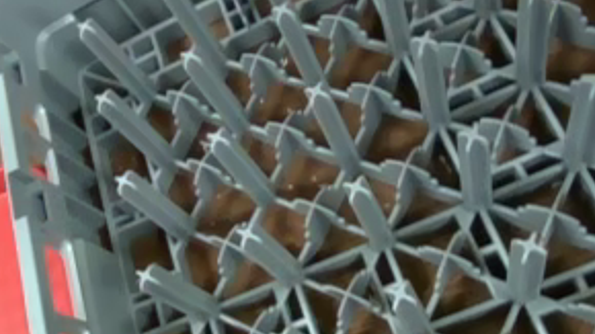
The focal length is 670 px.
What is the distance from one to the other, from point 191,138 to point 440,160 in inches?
6.16

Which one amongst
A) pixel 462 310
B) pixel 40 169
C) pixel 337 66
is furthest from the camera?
pixel 337 66

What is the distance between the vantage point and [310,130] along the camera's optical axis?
1.330 ft

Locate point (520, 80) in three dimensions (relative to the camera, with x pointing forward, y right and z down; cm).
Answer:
(37.1, 11.8, -4.5)

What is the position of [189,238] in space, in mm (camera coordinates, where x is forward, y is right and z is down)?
(395, -65, 43)

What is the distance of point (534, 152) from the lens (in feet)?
1.172

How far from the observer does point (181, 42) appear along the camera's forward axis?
45.8cm

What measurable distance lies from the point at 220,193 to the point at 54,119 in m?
0.114

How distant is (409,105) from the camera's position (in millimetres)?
397

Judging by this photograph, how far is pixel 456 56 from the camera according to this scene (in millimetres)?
380

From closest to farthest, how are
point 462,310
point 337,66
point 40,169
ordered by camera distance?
point 462,310, point 40,169, point 337,66

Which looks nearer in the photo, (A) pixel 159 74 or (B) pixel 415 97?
(B) pixel 415 97

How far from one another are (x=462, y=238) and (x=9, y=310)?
289 mm

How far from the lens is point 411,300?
280mm

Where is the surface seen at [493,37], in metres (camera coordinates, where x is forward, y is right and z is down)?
(0.396, 0.111, -0.073)

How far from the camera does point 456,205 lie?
361 mm

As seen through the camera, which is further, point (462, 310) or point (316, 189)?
point (316, 189)

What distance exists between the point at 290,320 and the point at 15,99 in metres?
0.199

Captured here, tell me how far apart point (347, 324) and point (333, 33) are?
0.571 ft

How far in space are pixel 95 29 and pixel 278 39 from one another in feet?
0.384

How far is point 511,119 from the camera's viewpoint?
369mm

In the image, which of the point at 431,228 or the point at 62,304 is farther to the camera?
the point at 62,304

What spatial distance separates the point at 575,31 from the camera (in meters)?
0.381
